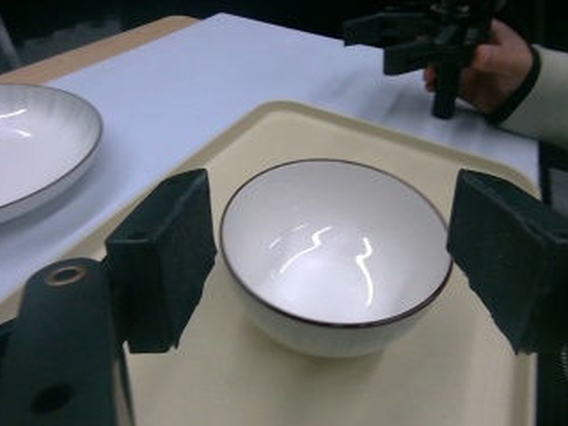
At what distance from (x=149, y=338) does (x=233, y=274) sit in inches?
3.50

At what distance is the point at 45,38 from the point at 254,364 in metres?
2.555

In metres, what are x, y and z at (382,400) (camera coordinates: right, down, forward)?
(0.049, 0.093, 0.189)

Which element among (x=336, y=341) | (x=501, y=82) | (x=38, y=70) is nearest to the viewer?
(x=336, y=341)

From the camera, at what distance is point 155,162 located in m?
0.333

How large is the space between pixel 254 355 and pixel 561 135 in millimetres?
381

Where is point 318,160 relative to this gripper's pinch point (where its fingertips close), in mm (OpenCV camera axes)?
(10, -27, 124)

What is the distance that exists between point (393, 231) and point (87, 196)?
0.738 ft

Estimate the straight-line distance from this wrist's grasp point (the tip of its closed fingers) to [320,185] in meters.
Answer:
0.129

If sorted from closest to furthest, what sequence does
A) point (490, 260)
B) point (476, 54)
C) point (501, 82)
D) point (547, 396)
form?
point (490, 260)
point (547, 396)
point (476, 54)
point (501, 82)

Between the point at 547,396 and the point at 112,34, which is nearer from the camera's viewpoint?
the point at 547,396

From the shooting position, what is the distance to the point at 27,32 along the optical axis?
2.078 m

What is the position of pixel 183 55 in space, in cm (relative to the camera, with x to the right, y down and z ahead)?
(-13.0, -20.4, 50.9)

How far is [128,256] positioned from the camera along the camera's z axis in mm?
73

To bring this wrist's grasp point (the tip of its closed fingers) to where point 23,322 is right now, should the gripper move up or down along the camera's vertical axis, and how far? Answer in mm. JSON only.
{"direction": "down", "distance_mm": 21}

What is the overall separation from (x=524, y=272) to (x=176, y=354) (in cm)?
17.9

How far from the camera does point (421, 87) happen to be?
46.9 cm

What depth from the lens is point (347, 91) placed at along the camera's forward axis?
1.486 ft

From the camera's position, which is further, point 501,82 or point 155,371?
point 501,82

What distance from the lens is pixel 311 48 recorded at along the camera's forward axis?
0.547 meters

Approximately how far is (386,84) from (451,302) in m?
0.322

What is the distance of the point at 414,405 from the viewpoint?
18.7 centimetres

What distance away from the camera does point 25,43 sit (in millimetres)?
2089

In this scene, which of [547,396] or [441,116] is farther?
[441,116]

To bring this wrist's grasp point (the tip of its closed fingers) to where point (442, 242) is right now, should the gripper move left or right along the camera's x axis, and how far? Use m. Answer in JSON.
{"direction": "right", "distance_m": 0.068}

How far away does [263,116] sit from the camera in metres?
0.390

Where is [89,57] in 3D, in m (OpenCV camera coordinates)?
(-0.259, -0.208, 0.528)
